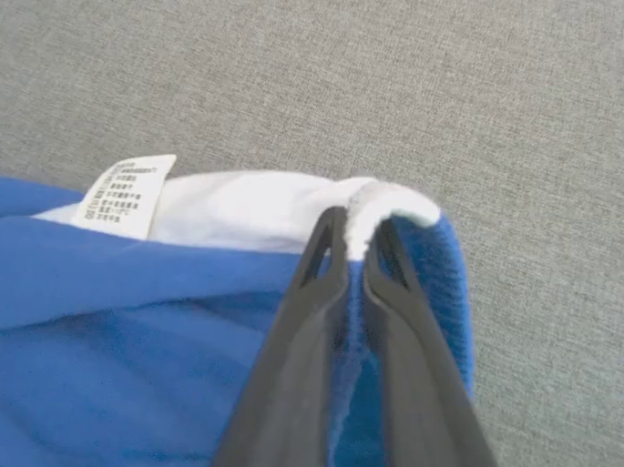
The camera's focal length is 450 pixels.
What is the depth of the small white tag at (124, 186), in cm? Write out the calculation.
Actual size ≈ 2.5 cm
Edge pixels: (107, 233), (135, 157)
Size in pixels = √((135 - 107)² + (233 - 157)²) = 81 px
Distance = focal length × actual size / size in pixels = 450 × 2.5 / 81 = 13.9 cm
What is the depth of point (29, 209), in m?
0.152
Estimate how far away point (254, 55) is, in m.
0.188
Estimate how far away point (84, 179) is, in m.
0.171
